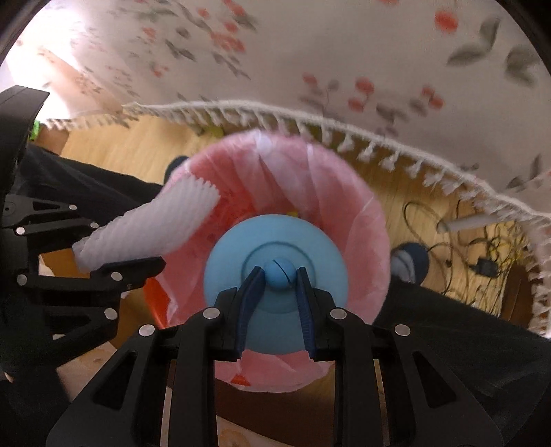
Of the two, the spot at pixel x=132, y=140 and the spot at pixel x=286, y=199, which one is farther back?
spot at pixel x=132, y=140

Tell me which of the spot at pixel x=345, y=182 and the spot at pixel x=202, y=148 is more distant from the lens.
spot at pixel x=202, y=148

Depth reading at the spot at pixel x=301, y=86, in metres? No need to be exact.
0.12

